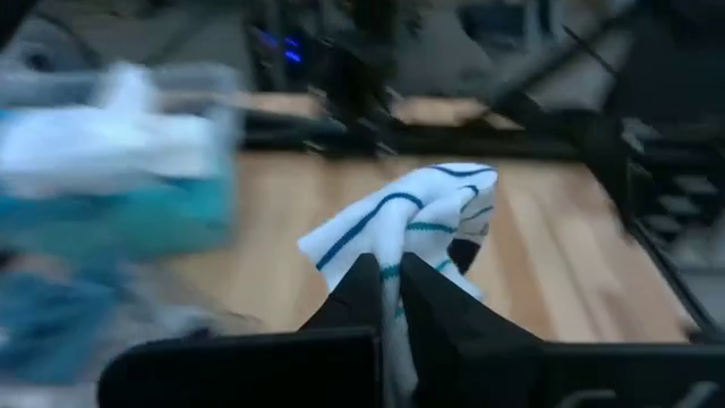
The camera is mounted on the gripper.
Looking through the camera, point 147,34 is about 290 cm away.
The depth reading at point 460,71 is 251 cm.
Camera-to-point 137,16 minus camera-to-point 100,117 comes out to 285 cm.
